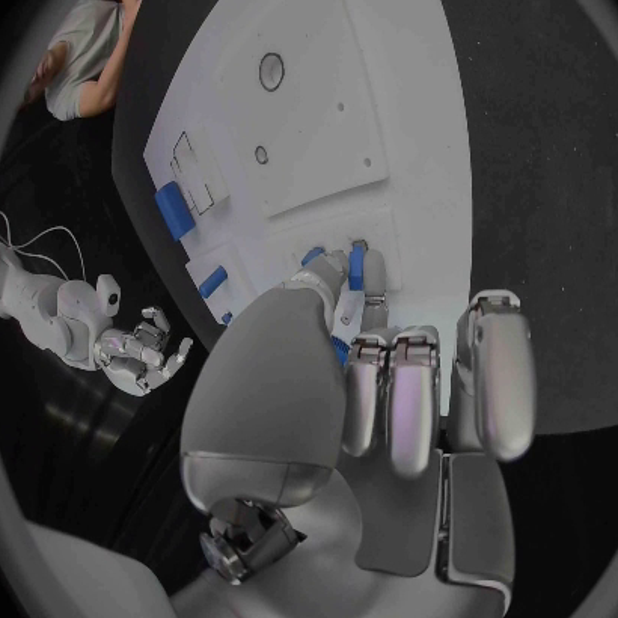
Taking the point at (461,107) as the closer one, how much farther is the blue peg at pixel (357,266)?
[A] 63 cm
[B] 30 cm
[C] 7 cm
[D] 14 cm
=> [C]
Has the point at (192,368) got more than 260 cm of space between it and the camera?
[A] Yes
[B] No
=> [B]
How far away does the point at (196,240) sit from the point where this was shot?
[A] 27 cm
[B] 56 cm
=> [A]
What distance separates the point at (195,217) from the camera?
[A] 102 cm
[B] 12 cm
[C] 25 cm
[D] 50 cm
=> [C]
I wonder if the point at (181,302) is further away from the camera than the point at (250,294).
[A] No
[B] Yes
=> [B]
